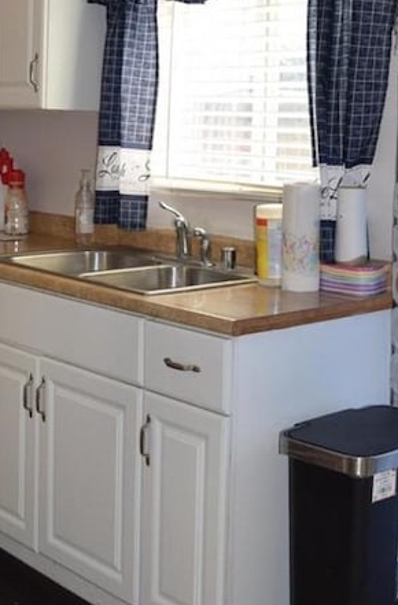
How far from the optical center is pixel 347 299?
2676 millimetres

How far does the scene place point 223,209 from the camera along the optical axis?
132 inches

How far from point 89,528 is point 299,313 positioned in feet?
2.91

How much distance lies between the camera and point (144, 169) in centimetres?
350

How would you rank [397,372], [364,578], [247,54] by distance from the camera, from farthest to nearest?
[247,54], [397,372], [364,578]

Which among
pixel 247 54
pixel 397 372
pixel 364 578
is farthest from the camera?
pixel 247 54

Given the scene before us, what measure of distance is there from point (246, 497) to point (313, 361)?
0.37m

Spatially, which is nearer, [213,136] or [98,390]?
[98,390]

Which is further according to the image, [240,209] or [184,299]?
[240,209]

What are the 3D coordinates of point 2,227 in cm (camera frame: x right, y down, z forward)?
(-79, -31, 410)

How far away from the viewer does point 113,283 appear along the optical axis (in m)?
3.11

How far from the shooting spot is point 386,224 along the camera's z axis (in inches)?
112

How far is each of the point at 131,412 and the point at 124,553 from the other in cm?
38

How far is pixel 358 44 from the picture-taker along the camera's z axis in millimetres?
2681

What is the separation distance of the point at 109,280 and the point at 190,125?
27.9 inches

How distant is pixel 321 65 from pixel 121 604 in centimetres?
156

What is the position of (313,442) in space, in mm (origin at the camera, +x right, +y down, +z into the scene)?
(259, 311, 2331)

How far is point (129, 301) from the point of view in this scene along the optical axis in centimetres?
263

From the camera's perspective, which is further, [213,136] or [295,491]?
[213,136]

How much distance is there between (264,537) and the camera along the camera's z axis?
8.27 feet

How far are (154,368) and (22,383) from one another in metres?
0.64

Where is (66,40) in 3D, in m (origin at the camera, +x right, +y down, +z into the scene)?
(-0.46, -0.91, 3.47)

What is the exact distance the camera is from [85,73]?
355 centimetres
